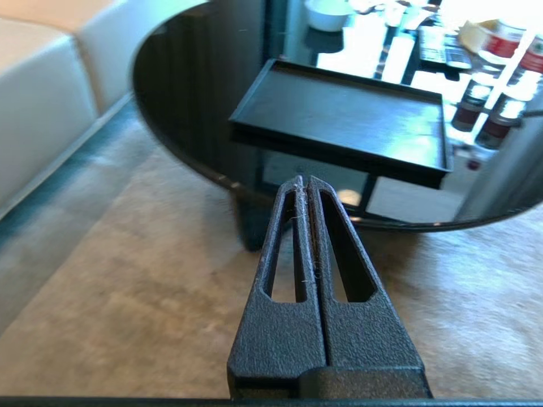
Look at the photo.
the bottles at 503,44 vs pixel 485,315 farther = Pixel 485,315
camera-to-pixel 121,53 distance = 117.2cm
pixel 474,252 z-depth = 102.7cm
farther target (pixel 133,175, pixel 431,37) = Pixel 133,175
